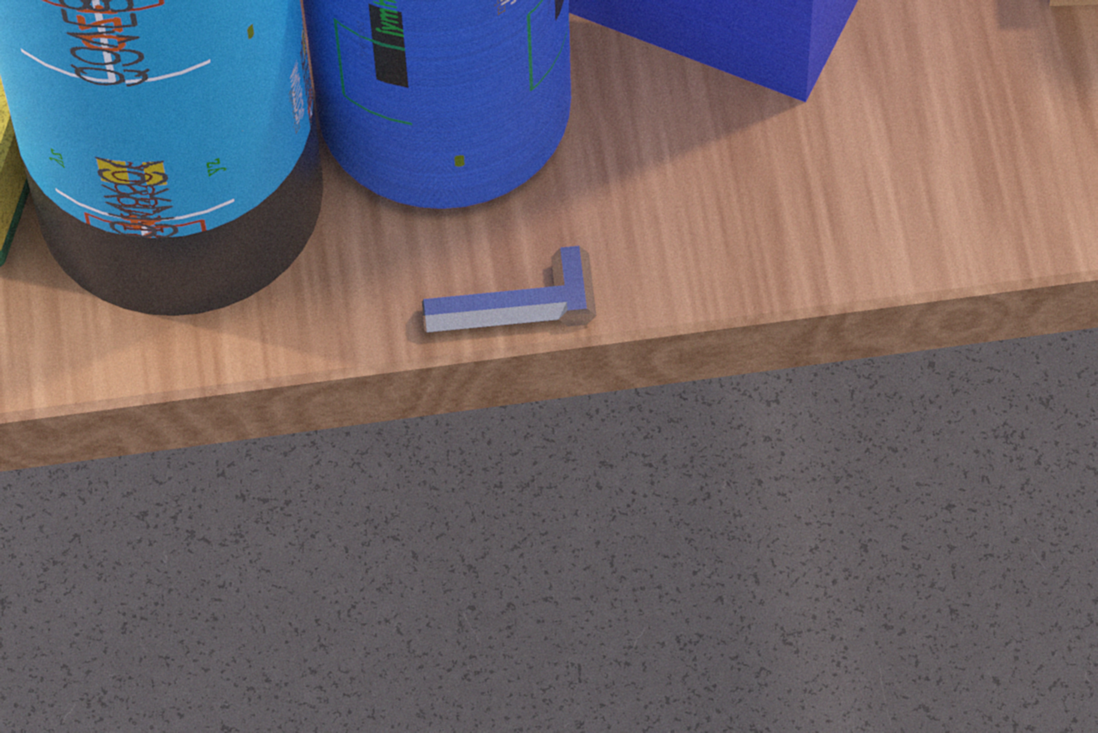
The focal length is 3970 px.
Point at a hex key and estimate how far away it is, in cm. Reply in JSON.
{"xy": [522, 303], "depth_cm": 101.9}
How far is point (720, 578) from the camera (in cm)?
180.3
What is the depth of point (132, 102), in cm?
93.9
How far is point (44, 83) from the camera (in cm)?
94.3
